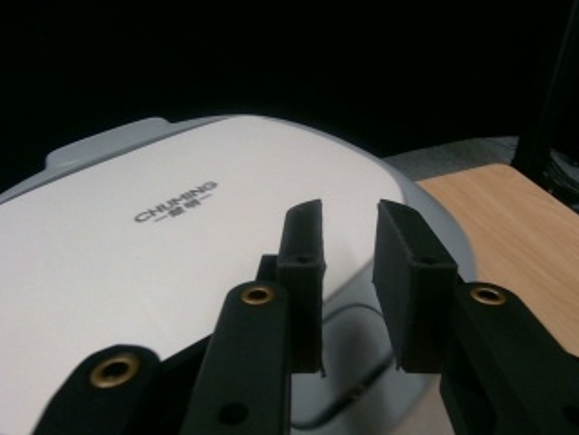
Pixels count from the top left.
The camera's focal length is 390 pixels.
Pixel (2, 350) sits 125 mm from the camera.
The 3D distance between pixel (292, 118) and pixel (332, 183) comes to 1157 mm.
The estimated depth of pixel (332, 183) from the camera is 178 mm.
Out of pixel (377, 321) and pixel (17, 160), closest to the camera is pixel (377, 321).
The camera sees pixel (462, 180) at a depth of 598 mm.
